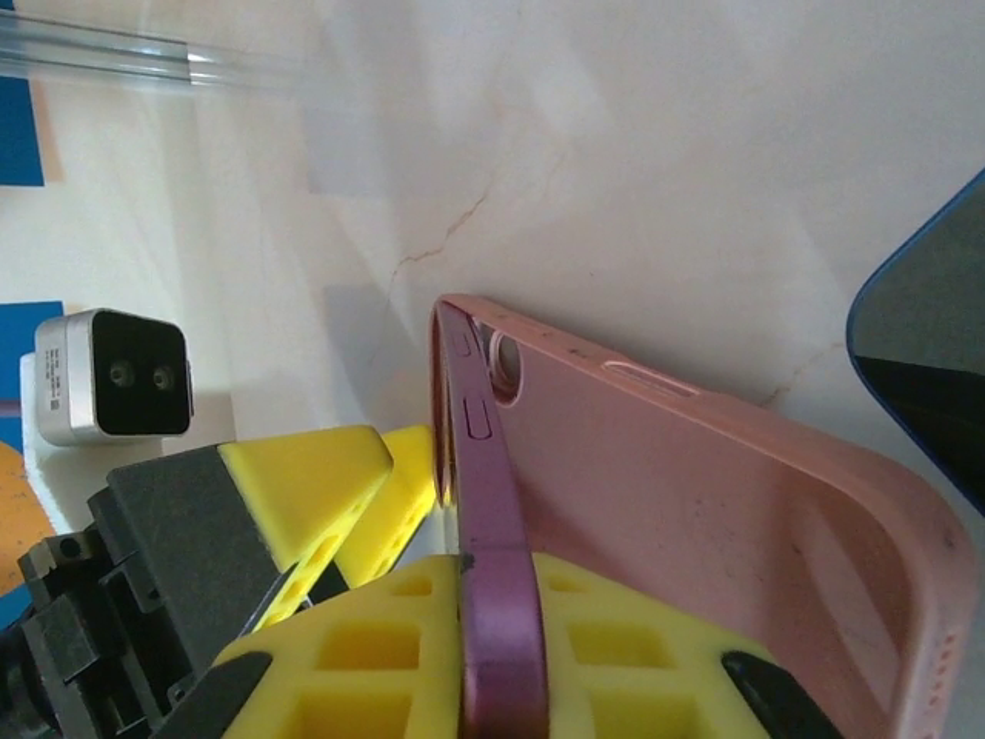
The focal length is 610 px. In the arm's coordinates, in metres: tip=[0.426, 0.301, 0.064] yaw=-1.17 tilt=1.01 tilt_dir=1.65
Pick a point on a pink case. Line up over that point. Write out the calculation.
Pink case: pixel (693, 507)
Spot straight below the gripper: (651, 531)
Error right in the image ≈ 0.010 m
Error up in the image ≈ 0.008 m
Image right, in the arm's axes = (cos(yaw), sin(yaw)) = (cos(-1.17), sin(-1.17)) = (0.390, -0.921)
Image up, in the arm's axes = (-sin(yaw), cos(yaw)) = (0.921, 0.390)
Move = error right * image right + error up * image up = 0.010 * (0.390, -0.921) + 0.008 * (0.921, 0.390) = (0.011, -0.006) m
New position = tip + move = (0.426, 0.301) + (0.011, -0.006) = (0.437, 0.295) m
Distance to move = sqrt(0.011^2 + (-0.006)^2) = 0.013 m
Lined up to begin with (within 0.02 m)? 0.013 < 0.02, so yes
